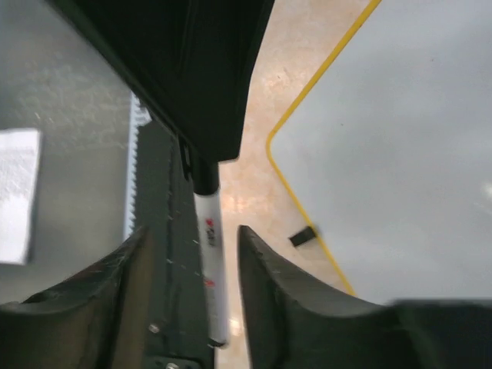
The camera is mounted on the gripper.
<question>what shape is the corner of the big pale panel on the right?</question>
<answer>it's a rounded corner.</answer>
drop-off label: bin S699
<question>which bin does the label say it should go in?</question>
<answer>bin S699</answer>
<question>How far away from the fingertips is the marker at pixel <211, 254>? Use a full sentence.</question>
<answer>Distance from the claw tips to the marker at pixel <211, 254> is estimated at 1.3 cm.</answer>
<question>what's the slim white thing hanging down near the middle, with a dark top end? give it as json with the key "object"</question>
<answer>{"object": "a thin white stick, possibly a marker or pen"}</answer>
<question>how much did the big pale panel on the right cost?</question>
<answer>i can't tell its price from a photo.</answer>
